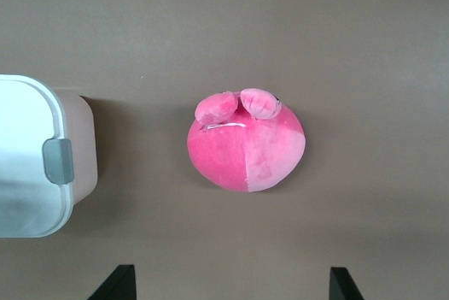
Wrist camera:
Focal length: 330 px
Q1. How far must the end effector travel sideways and vertically to aim directly at the box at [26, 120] in millimeters? No need to be exact. Use a full sentence.
A1. Lining the jaws up with the box requires a translation of 305 millimeters to the left and 74 millimeters up.

Q2. camera to the box distance pls
I need it in millimeters. No need to be exact. Use a full sentence.
A2. The camera's distance to the box comes out to 449 millimeters.

Q3. Estimate depth: the toy. I need it in millimeters. No need to be exact. Use a full sentence.
A3. From where the picture was taken, the toy is about 467 millimeters away.

